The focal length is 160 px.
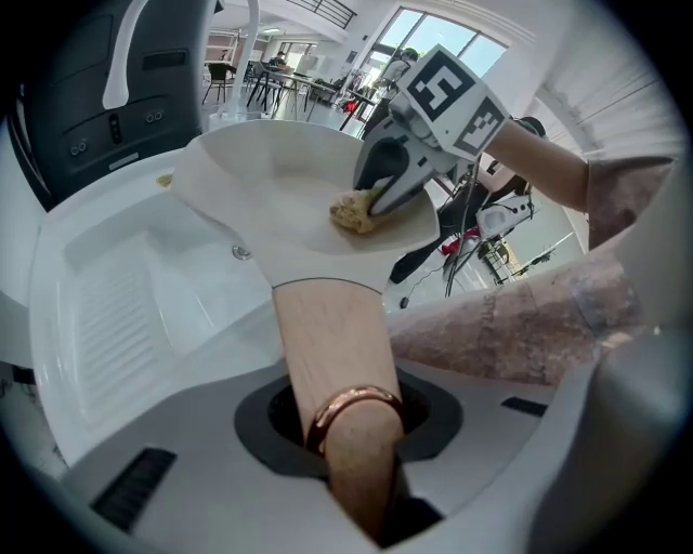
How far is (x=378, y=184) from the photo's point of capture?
0.743 feet

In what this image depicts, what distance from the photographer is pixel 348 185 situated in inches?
10.85

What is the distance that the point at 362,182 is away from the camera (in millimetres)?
205

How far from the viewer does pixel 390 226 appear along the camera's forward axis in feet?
0.738

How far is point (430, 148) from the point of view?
13.0 centimetres

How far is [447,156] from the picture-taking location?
0.399 ft

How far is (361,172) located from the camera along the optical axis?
198 mm

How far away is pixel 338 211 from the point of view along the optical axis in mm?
215

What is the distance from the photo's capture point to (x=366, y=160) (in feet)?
0.616
